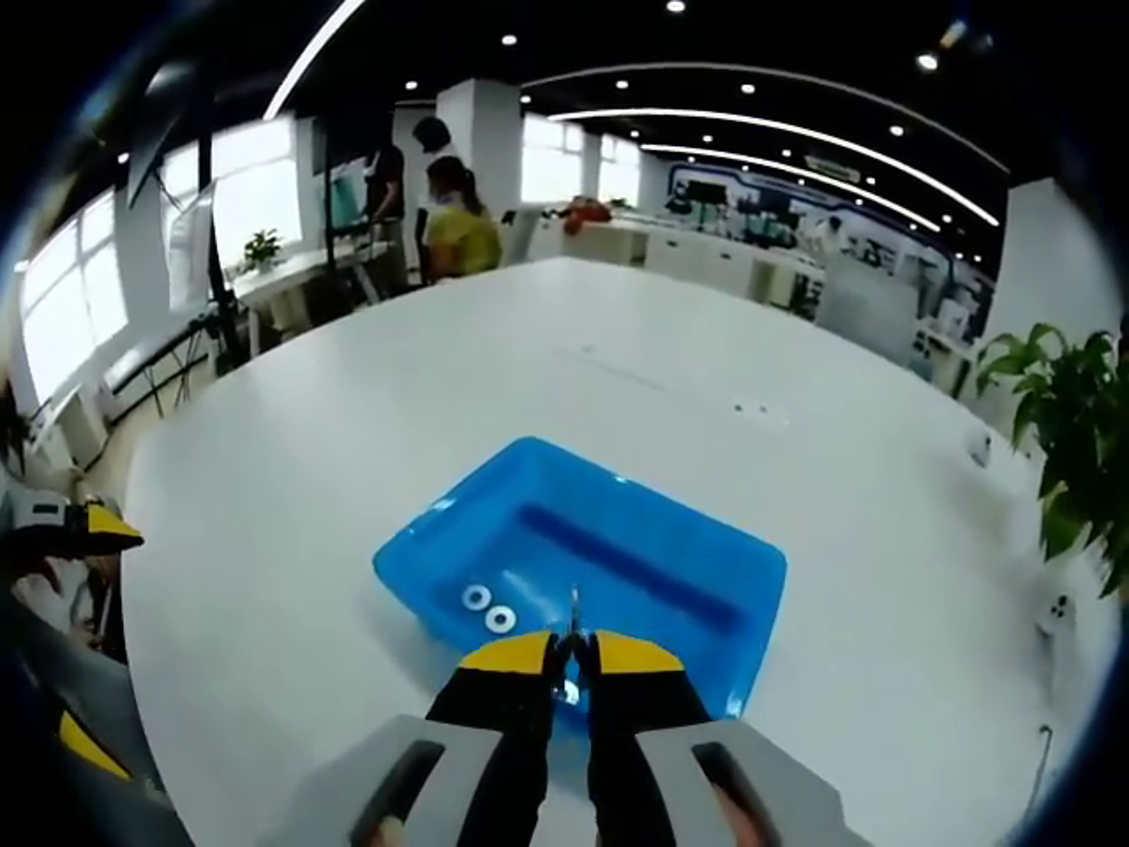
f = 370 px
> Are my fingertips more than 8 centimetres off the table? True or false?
false
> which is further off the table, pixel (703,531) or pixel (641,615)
The one that's higher is pixel (703,531).
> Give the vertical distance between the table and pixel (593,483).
Pixel (593,483) is 4.6 centimetres above the table.
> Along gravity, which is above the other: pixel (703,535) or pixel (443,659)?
Of pixel (703,535) and pixel (443,659), pixel (703,535) is higher.
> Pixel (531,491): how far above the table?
Measured up from the table, pixel (531,491) is at 2.1 centimetres.
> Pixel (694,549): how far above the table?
Measured up from the table, pixel (694,549) is at 3.4 centimetres.
